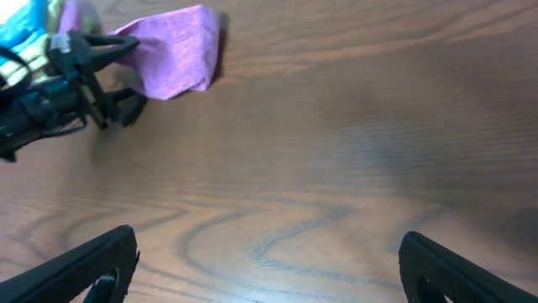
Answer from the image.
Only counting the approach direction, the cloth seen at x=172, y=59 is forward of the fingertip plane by 33.8 cm.
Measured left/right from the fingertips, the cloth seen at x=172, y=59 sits 13.8 cm to the left.
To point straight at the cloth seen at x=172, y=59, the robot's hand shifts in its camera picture up.
